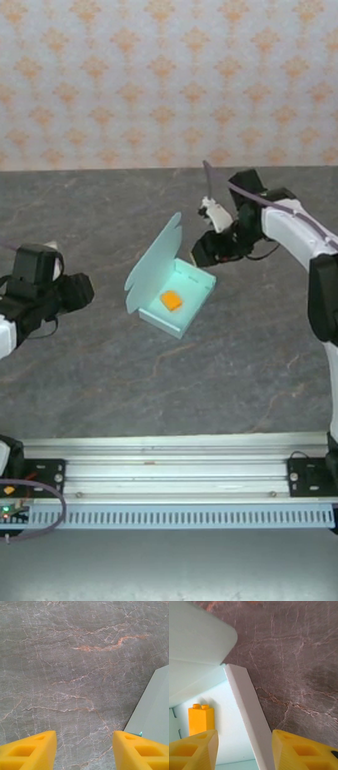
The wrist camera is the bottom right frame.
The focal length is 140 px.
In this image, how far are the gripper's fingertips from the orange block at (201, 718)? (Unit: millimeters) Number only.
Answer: 95
